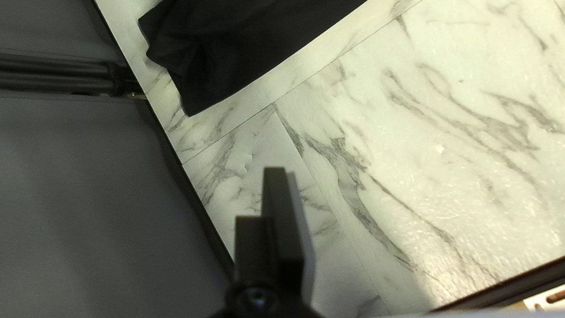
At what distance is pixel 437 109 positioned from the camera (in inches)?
25.52

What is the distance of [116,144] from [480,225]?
0.446 metres

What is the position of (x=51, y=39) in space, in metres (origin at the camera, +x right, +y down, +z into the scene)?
(-0.298, -0.155, 0.710)

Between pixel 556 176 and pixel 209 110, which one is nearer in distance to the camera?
pixel 556 176

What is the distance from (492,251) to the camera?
0.635m

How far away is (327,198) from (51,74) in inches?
14.67

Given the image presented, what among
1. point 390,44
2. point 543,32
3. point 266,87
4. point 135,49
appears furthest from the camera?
point 135,49

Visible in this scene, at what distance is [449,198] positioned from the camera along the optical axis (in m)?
0.648

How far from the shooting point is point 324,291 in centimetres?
70.6

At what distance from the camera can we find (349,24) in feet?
2.225

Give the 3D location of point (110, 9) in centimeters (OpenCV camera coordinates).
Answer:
(-24.6, -21.4, 79.7)

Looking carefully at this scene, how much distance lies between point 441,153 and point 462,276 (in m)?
0.139

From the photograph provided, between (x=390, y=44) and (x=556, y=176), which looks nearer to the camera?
(x=556, y=176)

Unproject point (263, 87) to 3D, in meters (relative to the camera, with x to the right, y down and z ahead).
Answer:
(-0.025, -0.090, 0.721)

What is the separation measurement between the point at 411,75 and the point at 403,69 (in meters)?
0.011

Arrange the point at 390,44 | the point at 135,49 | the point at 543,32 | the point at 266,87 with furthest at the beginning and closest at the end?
1. the point at 135,49
2. the point at 266,87
3. the point at 390,44
4. the point at 543,32

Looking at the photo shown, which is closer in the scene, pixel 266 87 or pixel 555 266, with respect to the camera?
pixel 555 266

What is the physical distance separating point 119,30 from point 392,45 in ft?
1.253

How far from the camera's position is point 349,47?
67.9 centimetres

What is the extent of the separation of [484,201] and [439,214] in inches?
1.91

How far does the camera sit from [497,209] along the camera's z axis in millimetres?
632

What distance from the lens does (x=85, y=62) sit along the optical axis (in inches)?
29.16

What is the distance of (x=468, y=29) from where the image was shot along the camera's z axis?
0.633m
